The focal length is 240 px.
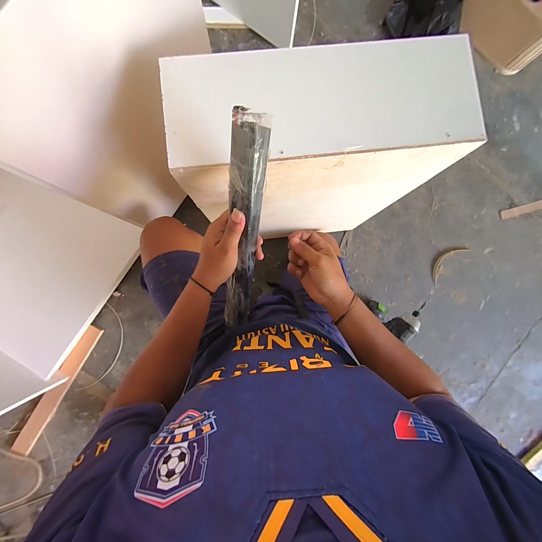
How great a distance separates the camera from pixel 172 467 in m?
0.18

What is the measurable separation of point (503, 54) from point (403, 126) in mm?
1014

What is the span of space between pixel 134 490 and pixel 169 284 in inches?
14.88

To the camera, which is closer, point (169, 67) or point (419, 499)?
point (419, 499)

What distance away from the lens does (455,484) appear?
163 millimetres

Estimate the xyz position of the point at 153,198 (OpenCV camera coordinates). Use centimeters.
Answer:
(-30.6, -18.9, 61.2)

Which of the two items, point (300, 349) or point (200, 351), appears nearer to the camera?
point (300, 349)

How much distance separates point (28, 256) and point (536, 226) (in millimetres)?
1815

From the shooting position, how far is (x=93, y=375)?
811mm

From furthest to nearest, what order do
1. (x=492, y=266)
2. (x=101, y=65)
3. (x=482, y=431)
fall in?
(x=492, y=266) > (x=101, y=65) > (x=482, y=431)

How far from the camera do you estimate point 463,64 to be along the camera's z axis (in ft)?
1.11

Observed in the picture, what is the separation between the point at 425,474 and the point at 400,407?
6.3 centimetres

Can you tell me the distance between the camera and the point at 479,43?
89.8cm

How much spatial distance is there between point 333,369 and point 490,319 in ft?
3.29

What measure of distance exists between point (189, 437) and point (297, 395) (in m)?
0.10

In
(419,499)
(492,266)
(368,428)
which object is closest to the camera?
(419,499)

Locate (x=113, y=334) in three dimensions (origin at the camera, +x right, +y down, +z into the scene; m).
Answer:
(-0.546, 0.219, 0.815)

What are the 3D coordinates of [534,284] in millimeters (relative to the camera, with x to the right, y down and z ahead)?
(1019, 50, 911)

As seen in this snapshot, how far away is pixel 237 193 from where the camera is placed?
290 millimetres

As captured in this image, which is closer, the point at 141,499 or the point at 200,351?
the point at 141,499

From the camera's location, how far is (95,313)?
790 millimetres

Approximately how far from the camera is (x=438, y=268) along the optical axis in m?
0.89

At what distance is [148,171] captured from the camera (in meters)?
0.51
